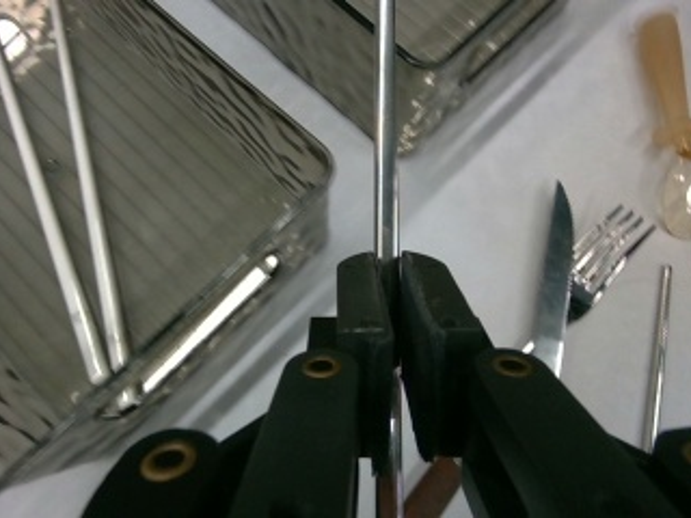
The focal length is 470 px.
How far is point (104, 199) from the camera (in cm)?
23.5
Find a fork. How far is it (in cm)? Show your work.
Location: (607, 242)
Edge pixels: (574, 244), (614, 275)
Size in pixels = √((614 − 574)² + (275 − 244)²) = 51 px
True size ≈ 2.4 cm
Distance = focal length × true size ÷ size in pixels = 470 × 2.4 ÷ 51 = 22.1 cm
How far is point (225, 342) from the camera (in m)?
0.217
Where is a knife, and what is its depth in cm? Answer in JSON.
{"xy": [551, 314], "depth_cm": 22.0}
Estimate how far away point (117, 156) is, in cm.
24.1
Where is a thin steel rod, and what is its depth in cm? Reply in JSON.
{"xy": [72, 288], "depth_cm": 21.9}
